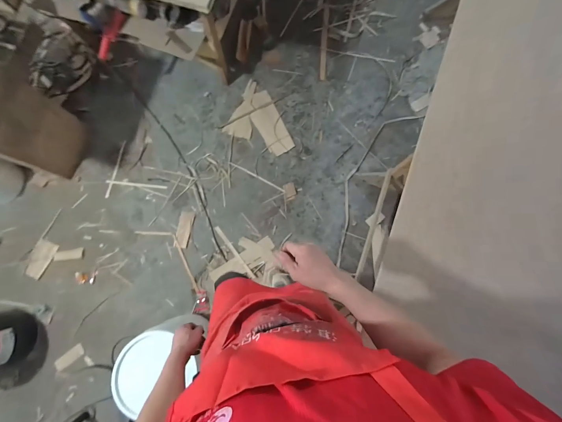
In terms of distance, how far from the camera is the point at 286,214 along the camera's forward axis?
1555 mm

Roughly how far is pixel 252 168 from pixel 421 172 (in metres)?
1.027

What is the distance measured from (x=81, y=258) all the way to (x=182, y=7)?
152.4cm

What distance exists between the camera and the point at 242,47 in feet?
5.733

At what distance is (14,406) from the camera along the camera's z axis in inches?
59.42

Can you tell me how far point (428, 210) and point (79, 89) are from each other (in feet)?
7.141

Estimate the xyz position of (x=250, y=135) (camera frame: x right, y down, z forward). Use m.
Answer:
(-0.196, -0.493, 1.665)

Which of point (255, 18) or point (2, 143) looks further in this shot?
point (255, 18)

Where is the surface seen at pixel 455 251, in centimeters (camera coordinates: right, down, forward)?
(59.6, 13.8, 87.5)

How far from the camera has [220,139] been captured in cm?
165.1

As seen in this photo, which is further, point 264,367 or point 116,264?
point 116,264

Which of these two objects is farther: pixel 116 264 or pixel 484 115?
pixel 116 264

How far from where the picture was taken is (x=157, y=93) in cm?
168.3

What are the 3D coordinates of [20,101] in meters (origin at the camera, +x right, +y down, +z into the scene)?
(-1.263, -0.531, 1.243)

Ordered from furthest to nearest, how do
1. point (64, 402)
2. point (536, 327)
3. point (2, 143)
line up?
point (64, 402) > point (2, 143) > point (536, 327)

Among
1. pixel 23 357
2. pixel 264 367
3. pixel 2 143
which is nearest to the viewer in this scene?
pixel 264 367

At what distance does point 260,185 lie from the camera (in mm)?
1592

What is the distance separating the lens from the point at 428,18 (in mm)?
1764

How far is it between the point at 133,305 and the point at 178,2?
5.399ft

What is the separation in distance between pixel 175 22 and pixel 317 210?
1228 millimetres

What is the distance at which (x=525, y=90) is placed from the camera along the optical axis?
78.4 centimetres

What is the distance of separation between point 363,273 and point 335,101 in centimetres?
109.6

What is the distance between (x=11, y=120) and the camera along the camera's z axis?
121.3cm
